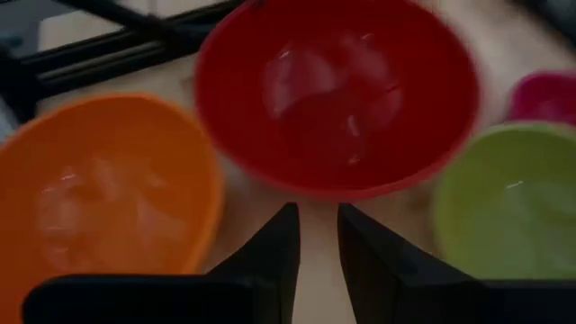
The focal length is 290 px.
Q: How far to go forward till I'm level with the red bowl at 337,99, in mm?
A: 237 mm more.
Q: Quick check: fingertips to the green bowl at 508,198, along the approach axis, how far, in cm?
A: Looks like 17.3 cm.
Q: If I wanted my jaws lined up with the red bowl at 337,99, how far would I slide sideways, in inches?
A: 1.7 in to the right to line up with the red bowl at 337,99.
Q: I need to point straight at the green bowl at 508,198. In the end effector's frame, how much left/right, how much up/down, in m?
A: To center the green bowl at 508,198 on the tool axis, the gripper moves 0.216 m to the right and 0.084 m down.
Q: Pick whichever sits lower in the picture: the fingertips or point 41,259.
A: Point 41,259 is lower in the picture.
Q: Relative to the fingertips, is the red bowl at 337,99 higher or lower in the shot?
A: In the shot, the red bowl at 337,99 appears higher than the fingertips.
